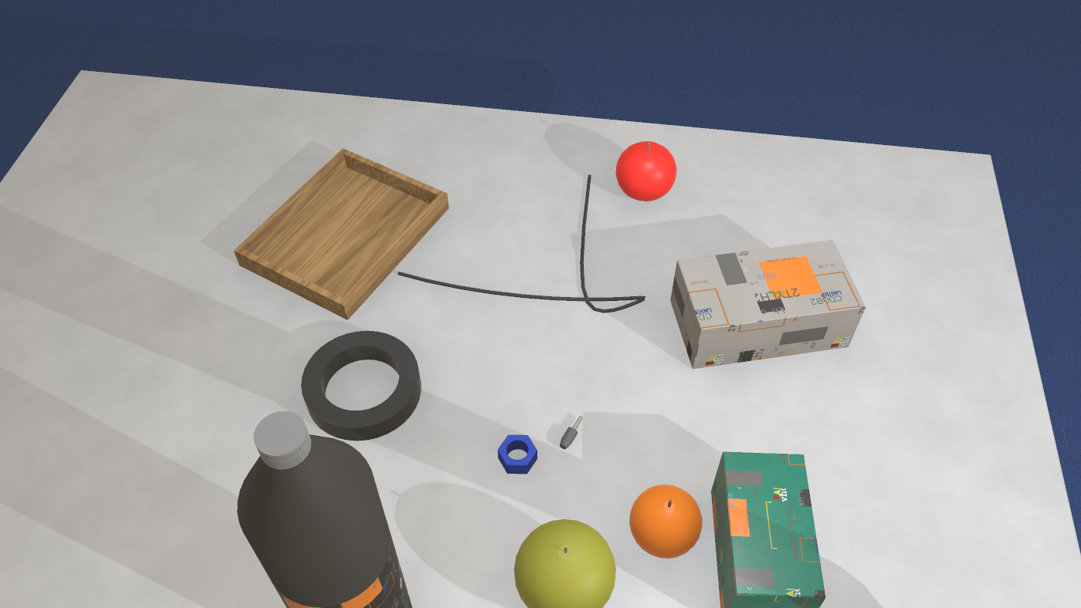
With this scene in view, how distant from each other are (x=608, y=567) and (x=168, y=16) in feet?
6.882

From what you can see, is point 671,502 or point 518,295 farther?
point 518,295

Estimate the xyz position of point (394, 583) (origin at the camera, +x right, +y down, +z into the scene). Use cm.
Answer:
(-10.8, 20.6, 69.0)

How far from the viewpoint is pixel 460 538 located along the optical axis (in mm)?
834

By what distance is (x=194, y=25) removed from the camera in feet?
7.638

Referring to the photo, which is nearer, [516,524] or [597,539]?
[597,539]

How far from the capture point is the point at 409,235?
40.58 inches

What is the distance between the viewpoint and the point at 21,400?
92.5 cm

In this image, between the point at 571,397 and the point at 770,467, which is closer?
the point at 770,467

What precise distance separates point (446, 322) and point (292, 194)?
27.2 cm

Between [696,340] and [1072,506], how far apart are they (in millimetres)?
968

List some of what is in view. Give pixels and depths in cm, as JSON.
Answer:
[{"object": "bottle", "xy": [318, 521], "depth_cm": 56.9}]

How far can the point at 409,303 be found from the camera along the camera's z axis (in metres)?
1.000

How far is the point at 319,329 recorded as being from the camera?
3.213 ft

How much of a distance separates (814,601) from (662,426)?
0.229 metres

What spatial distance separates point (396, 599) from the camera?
707 millimetres

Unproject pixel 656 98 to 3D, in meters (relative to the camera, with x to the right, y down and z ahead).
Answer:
(0.266, -0.472, 2.148)

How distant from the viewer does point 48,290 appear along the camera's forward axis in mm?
1013
